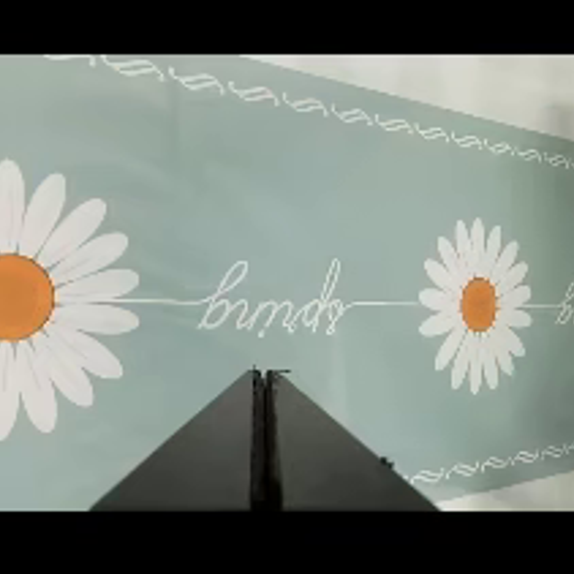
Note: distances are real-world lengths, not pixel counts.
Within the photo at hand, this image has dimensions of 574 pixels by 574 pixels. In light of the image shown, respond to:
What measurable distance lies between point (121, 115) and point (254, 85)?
82mm

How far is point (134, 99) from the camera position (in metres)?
0.323

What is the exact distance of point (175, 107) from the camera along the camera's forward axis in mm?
336

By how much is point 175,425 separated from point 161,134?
0.488 ft

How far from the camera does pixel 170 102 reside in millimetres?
334

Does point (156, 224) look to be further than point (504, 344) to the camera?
No

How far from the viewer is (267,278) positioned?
367 mm

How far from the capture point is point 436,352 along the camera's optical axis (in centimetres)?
44.5

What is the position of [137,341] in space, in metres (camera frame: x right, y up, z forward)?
(-0.074, -0.027, 0.321)

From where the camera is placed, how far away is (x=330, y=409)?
391mm

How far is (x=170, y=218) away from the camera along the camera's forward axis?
1.093 feet

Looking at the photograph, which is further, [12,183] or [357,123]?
[357,123]

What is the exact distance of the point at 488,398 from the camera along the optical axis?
0.476m

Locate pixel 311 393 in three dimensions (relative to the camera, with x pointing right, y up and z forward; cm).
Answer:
(1.4, -6.2, 38.3)

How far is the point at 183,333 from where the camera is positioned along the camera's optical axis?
0.336 metres

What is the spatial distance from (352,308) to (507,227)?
162 millimetres

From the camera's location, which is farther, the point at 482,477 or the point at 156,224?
the point at 482,477

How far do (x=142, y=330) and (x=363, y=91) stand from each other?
0.206 meters

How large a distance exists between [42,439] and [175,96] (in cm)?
18.1

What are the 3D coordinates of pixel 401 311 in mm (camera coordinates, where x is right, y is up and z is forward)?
(74, -16, 426)
